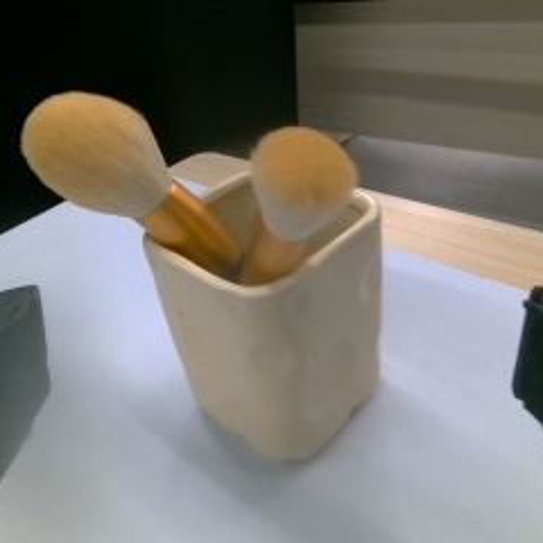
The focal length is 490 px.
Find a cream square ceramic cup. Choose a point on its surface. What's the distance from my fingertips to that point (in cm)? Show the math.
Where the fingertips would meet: pixel (273, 299), depth: about 11.2 cm
Cream square ceramic cup: pixel (277, 340), depth: about 17.8 cm
Ahead = object depth - fingertip depth = 17.8 - 11.2 = 6.6 cm
Right of the fingertips: about 0.7 cm
Down from the fingertips: about 1.9 cm
Total distance = sqrt(ahead^2 + right^2 + down^2) = sqrt(6.6^2 + 0.7^2 + 1.9^2) = 6.9 cm
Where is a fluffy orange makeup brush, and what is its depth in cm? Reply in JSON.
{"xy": [304, 168], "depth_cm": 12.8}
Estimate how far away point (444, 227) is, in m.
0.400
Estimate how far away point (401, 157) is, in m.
1.823
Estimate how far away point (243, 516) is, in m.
0.216
